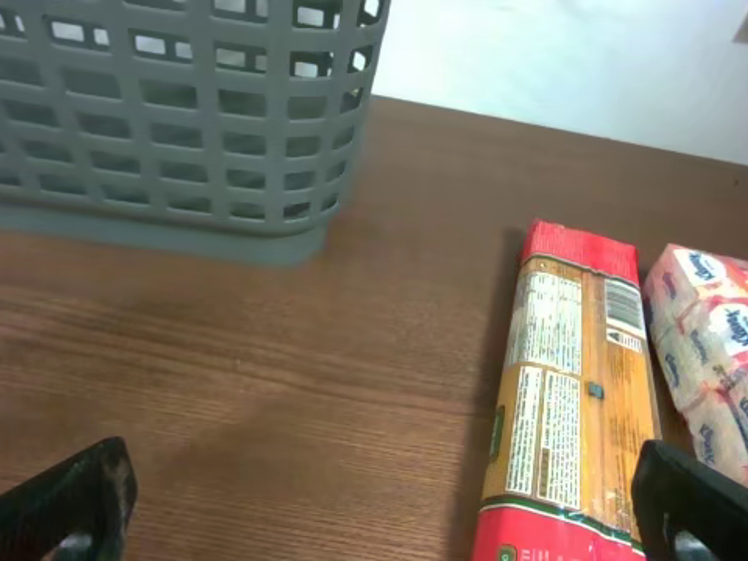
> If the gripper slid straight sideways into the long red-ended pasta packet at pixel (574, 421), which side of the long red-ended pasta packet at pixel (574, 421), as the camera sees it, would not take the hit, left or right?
right
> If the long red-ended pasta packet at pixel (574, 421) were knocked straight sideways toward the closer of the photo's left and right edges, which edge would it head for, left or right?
right
